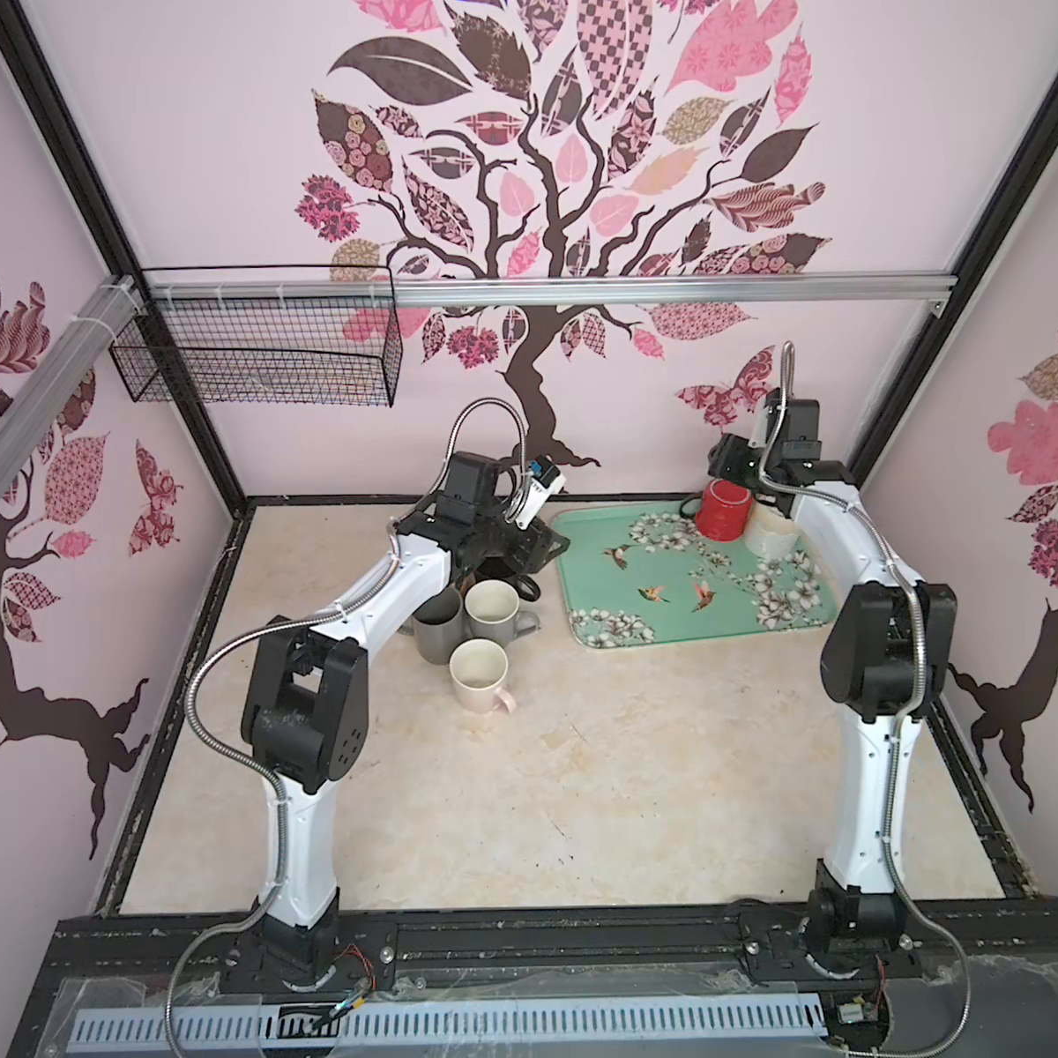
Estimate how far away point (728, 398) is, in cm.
114.3
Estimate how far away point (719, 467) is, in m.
0.930
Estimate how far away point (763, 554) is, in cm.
114.8
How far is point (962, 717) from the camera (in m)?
0.983
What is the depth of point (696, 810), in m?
0.869
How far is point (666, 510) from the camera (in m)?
1.206
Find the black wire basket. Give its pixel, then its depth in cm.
(346, 323), 95.4 cm
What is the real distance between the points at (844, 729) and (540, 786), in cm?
40.6
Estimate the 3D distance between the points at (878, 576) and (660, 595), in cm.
47.8
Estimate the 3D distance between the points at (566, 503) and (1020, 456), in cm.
69.8
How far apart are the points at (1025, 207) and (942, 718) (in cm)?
73.1
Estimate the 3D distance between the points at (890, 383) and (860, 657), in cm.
70.7
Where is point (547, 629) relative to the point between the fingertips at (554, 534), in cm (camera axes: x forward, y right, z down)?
11.7, -0.3, 15.1
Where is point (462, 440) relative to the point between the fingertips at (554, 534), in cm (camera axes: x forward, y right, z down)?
-18.4, -11.7, -10.3
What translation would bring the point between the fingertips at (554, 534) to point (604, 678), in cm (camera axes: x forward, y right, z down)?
6.4, 8.2, 22.0
